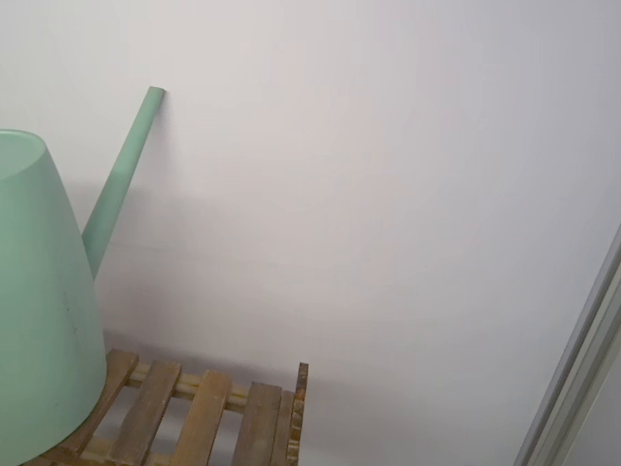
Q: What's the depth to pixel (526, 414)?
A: about 60.1 centimetres
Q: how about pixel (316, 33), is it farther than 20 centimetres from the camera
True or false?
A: true
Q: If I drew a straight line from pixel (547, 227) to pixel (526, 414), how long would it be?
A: about 22.1 centimetres
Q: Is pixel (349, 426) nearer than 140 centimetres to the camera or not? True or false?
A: true
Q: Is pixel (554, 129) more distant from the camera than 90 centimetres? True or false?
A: false
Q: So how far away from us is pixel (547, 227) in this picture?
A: about 51.3 centimetres
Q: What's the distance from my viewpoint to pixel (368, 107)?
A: about 45.6 centimetres
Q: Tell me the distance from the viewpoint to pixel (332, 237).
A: about 50.4 centimetres
